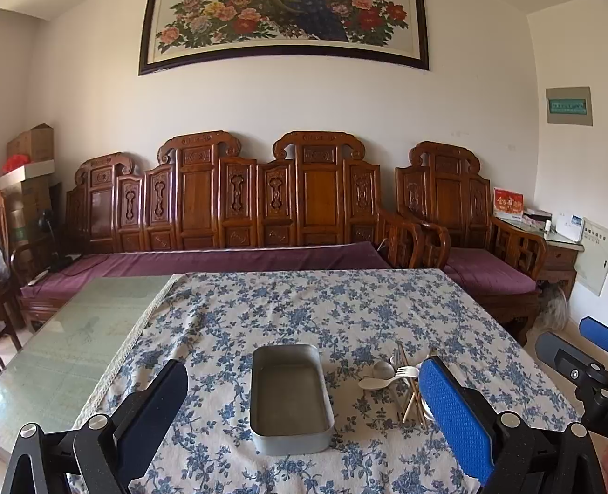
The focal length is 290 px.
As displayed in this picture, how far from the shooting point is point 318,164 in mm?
1575

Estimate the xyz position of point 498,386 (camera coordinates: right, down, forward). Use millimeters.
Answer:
(400, 270, 434)

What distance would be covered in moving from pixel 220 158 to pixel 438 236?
4.018ft

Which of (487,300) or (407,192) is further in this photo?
(407,192)

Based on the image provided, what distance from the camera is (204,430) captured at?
36.9cm

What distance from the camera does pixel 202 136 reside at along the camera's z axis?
1.513 metres

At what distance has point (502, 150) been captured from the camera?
160.0 centimetres

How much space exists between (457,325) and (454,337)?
0.064m

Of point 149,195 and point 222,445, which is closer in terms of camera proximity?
point 222,445

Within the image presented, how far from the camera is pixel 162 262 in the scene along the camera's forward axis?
1.369m

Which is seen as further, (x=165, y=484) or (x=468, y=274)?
(x=468, y=274)

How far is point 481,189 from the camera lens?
1.610m

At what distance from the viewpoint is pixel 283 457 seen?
33.2cm

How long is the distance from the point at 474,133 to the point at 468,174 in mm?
309

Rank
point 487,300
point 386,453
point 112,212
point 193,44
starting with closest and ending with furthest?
point 386,453 < point 487,300 < point 193,44 < point 112,212

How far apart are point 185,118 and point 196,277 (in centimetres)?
111.4

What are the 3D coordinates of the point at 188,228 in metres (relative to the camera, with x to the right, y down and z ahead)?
(-0.666, -0.121, 1.573)

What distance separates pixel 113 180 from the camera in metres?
1.520

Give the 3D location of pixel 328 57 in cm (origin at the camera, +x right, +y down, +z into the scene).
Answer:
(14.2, -114.2, 143.6)

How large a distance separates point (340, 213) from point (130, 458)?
62.62 inches

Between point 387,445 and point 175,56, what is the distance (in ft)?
6.659

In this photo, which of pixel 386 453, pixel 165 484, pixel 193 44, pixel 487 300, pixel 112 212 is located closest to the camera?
pixel 165 484

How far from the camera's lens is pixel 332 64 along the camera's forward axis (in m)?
1.451
